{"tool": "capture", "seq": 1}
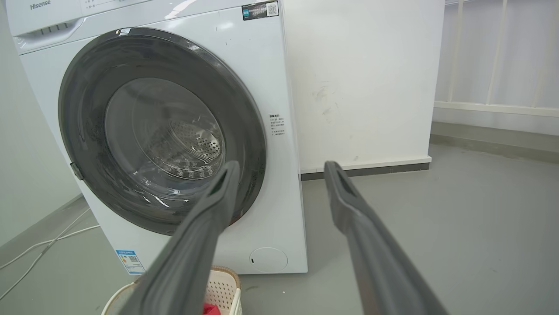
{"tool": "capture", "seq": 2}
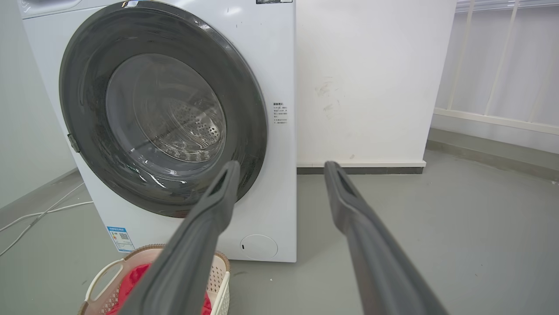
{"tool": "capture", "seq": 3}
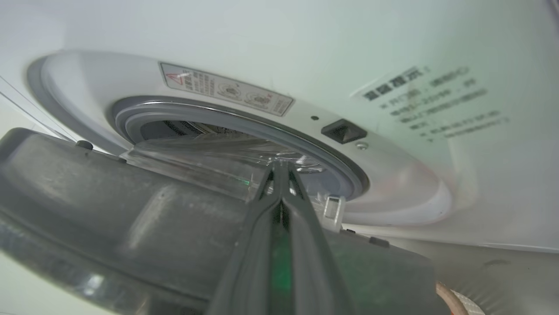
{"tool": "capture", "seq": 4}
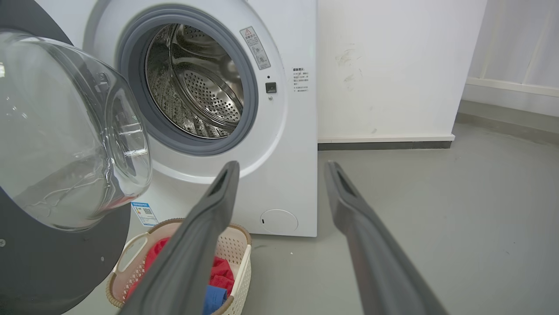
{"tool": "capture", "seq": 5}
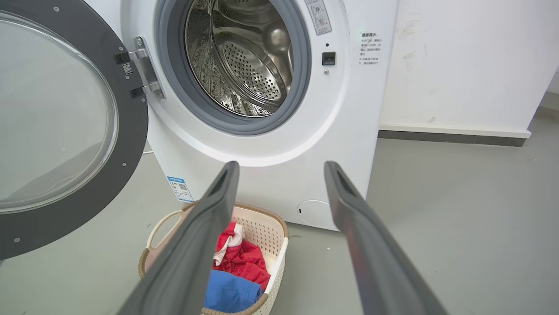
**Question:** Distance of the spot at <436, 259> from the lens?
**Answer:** 53.9 cm

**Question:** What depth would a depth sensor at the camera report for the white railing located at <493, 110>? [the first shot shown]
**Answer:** 123.6 cm

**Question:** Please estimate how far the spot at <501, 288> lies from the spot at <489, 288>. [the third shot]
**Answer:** 1.9 cm

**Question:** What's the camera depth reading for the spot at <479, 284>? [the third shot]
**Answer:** 39.6 cm

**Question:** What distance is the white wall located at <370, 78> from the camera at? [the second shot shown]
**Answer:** 96.3 cm

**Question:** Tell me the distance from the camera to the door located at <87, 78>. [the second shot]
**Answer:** 45.8 cm

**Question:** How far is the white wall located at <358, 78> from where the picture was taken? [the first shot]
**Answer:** 96.3 cm

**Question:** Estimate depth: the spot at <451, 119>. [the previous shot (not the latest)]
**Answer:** 97.7 cm

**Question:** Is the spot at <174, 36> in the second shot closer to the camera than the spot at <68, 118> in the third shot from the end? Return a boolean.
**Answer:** false

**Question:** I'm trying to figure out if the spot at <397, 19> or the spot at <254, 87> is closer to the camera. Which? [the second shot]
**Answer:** the spot at <254, 87>

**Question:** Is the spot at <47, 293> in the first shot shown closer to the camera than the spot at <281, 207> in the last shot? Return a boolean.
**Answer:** false

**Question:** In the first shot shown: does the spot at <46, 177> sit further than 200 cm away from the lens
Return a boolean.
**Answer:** false

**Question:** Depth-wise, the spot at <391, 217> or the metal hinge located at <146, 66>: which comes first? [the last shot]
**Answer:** the metal hinge located at <146, 66>

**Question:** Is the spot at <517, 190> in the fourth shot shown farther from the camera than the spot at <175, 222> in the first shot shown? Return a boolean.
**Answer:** true

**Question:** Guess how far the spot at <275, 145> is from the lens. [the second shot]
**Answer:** 49.7 cm

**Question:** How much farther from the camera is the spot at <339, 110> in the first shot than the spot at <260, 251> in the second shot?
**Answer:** 37.4 cm

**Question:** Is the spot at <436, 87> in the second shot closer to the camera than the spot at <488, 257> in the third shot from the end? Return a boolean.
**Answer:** false

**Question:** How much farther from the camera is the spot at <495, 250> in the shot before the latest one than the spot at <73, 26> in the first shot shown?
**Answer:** 16.1 cm

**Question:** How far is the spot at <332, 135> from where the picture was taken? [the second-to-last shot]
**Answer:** 111.7 cm

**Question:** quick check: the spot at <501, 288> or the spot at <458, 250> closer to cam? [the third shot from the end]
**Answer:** the spot at <501, 288>

